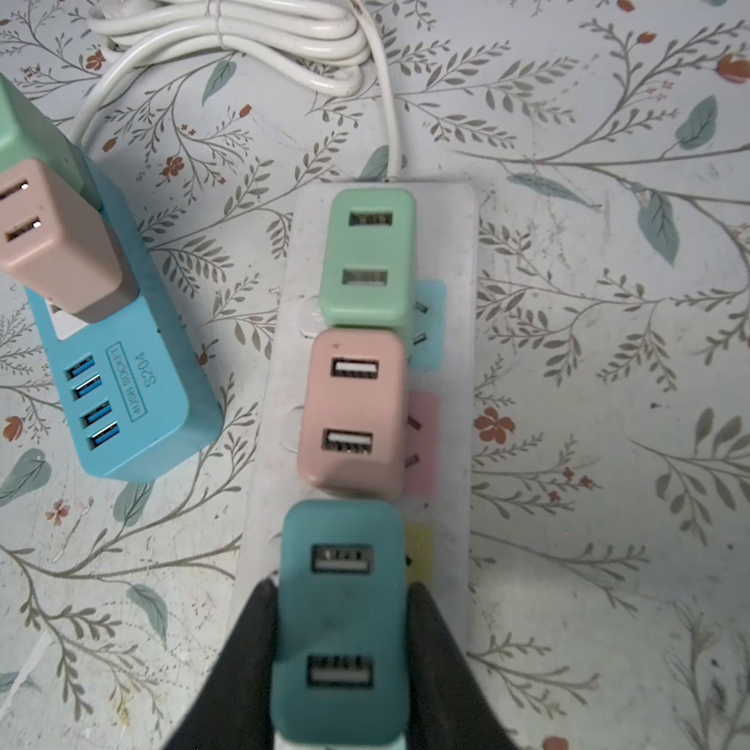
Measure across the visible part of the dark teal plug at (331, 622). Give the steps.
True size: about 2.5 cm
Edge pixels: (277, 622), (405, 622)
Apparent size = 405 - 277 = 128 px
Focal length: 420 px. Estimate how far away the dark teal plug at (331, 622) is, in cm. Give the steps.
Depth = focal length * true size / apparent size = 420 * 2.5 / 128 = 8.2 cm
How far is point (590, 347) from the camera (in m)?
0.176
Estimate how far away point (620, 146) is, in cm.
19.9
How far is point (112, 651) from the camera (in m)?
0.173
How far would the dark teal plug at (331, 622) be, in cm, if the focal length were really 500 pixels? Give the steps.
Depth = focal length * true size / apparent size = 500 * 2.5 / 128 = 9.8 cm
